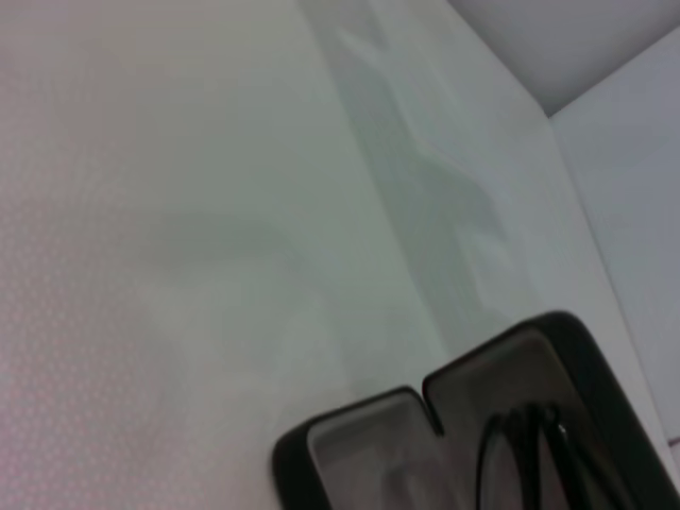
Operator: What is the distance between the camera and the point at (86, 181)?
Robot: 148 millimeters.
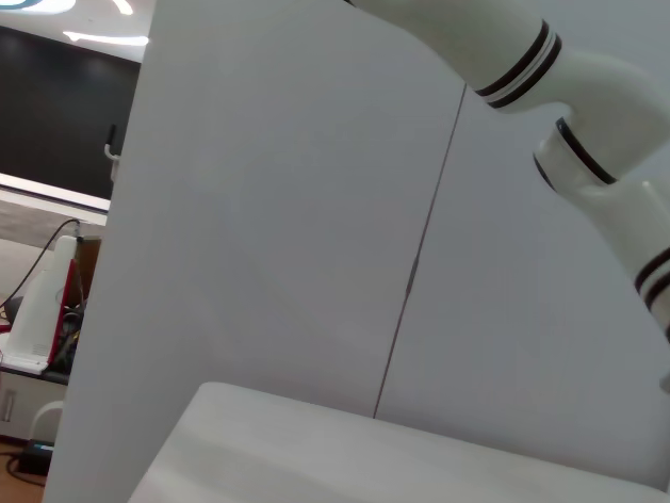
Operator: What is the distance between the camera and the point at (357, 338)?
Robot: 749 millimeters.
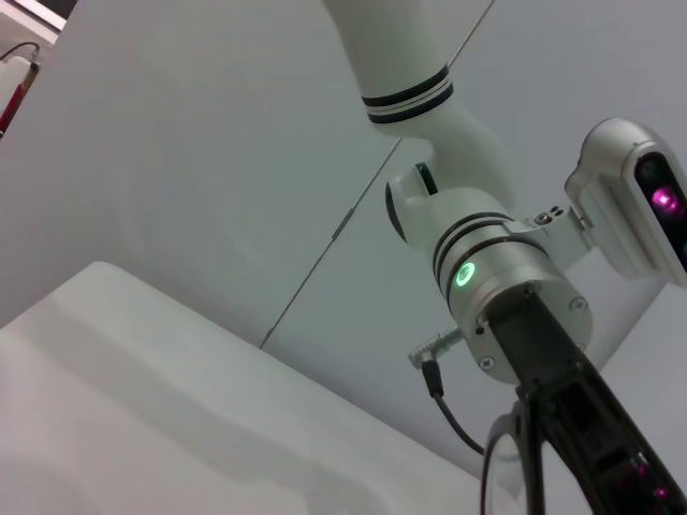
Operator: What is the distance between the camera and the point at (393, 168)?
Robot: 727 millimeters.
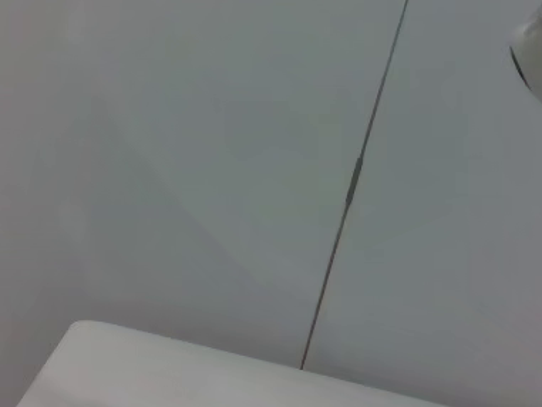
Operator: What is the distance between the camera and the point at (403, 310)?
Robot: 770 millimeters.
